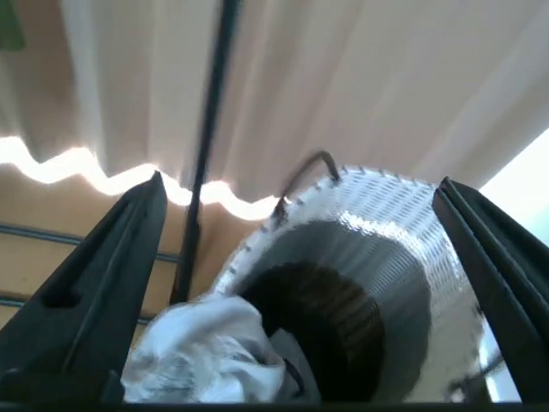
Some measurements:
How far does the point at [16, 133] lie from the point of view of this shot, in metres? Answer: 0.866 metres
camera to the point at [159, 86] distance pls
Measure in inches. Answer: 29.9 inches
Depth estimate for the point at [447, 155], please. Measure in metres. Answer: 0.878 metres
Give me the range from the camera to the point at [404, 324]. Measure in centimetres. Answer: 71.3 centimetres
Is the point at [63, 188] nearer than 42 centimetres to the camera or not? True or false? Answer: false
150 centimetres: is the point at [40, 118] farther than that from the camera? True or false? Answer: false
